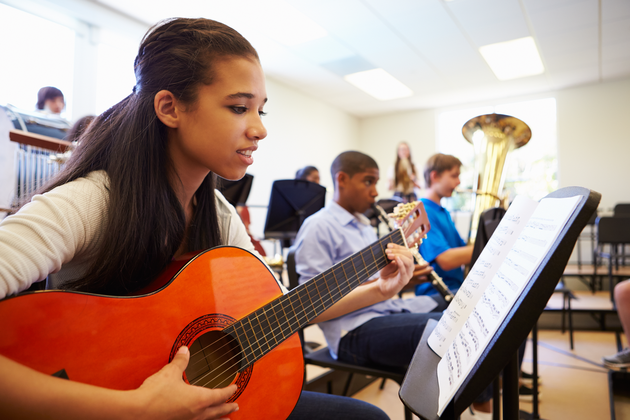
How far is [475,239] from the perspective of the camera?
4.65 feet

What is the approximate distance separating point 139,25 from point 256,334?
17.6ft

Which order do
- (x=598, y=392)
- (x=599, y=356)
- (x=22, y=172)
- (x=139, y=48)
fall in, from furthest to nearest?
(x=599, y=356) → (x=598, y=392) → (x=22, y=172) → (x=139, y=48)

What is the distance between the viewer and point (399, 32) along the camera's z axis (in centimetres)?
511

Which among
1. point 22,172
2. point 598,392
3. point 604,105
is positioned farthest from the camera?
point 604,105

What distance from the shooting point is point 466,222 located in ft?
26.6

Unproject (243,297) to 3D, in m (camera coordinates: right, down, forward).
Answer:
(-0.17, 0.20, 0.89)

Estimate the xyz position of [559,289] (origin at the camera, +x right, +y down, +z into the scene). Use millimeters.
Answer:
(1761, 573, 2734)

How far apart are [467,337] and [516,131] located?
2196 mm

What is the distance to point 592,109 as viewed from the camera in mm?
7121

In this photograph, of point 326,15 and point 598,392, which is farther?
point 326,15

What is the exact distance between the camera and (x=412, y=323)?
1476 mm

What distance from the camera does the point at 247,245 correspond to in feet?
3.99

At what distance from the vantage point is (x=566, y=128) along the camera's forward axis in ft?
23.9

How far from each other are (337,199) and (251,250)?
96 centimetres

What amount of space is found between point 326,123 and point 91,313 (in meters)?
7.98

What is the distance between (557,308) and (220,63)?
396 cm

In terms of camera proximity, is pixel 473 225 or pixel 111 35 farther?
pixel 111 35

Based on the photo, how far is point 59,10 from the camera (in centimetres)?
415

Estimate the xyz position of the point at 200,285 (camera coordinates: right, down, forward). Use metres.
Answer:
(-0.25, 0.16, 0.82)

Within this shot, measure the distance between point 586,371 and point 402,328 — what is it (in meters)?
2.06

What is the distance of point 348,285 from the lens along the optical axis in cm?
113
